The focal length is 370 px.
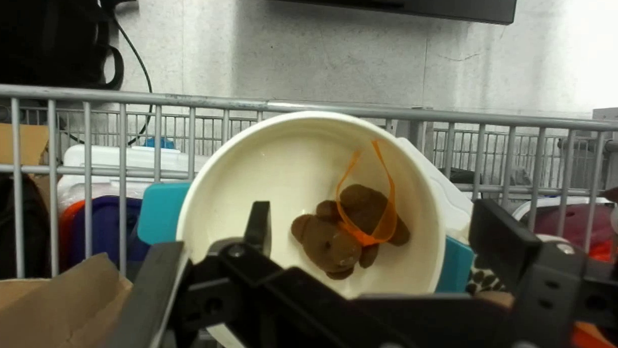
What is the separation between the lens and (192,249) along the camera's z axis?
0.568ft

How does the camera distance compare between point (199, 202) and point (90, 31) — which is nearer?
point (199, 202)

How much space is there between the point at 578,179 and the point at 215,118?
0.900 metres

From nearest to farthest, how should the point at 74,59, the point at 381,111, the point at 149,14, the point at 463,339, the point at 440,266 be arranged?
1. the point at 463,339
2. the point at 440,266
3. the point at 381,111
4. the point at 74,59
5. the point at 149,14

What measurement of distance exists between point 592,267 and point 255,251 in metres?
0.102

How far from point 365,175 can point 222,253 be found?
109mm

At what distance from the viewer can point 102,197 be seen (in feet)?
1.904

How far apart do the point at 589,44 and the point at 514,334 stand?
1199 mm

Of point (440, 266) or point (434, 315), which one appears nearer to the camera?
point (434, 315)

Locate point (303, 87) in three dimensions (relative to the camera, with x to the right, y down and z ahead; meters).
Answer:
(-0.015, -0.216, 0.925)

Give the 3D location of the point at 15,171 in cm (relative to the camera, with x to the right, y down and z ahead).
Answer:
(-17.1, -0.1, 21.3)

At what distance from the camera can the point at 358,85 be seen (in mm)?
935

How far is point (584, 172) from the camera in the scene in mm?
915

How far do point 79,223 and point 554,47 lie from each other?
1.148 metres

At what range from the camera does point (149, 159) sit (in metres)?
0.621

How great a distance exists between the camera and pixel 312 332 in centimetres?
7.8

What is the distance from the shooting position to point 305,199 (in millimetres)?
210

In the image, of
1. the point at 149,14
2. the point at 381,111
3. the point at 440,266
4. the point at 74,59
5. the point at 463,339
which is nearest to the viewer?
the point at 463,339

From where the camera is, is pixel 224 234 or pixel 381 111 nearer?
pixel 224 234

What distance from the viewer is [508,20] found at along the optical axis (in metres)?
0.857

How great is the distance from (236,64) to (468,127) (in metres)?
0.609

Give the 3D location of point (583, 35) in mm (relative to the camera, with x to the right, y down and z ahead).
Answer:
(717, -363, 973)

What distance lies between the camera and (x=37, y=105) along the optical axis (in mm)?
779
